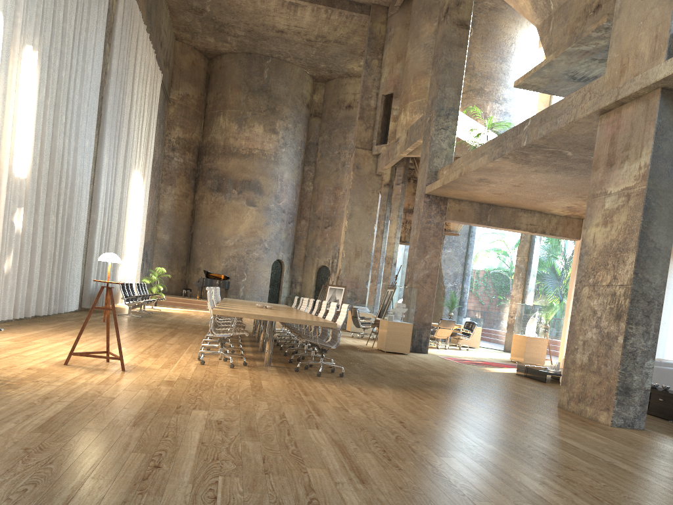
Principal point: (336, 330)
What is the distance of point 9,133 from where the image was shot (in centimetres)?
861

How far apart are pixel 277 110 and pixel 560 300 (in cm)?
2020

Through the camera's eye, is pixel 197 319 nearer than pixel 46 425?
No

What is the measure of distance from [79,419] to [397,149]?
51.6 feet

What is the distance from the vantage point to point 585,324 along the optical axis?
7.34m

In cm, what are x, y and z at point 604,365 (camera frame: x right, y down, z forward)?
(319, 41, 687)

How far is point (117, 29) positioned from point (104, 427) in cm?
1389

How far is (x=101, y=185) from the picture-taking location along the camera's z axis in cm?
1456

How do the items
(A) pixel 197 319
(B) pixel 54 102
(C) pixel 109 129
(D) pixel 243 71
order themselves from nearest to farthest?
(B) pixel 54 102
(C) pixel 109 129
(A) pixel 197 319
(D) pixel 243 71

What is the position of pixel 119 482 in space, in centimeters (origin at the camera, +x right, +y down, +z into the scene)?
(-112, 78, 299)

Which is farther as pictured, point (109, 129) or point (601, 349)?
point (109, 129)

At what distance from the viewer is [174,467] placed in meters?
3.32

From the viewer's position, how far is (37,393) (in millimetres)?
4787

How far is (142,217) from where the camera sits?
21076mm

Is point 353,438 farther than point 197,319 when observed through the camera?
No

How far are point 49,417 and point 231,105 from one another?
24.8 m

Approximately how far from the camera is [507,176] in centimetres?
1129

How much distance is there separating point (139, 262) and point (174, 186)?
20.3 feet

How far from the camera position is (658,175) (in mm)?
6509

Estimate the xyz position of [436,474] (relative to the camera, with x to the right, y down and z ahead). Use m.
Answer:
(0.66, 0.95, 3.84)

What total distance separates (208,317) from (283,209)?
1057 centimetres

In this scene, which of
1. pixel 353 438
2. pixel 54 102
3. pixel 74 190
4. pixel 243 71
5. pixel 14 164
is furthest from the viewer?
pixel 243 71

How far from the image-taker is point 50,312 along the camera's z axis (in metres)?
11.5
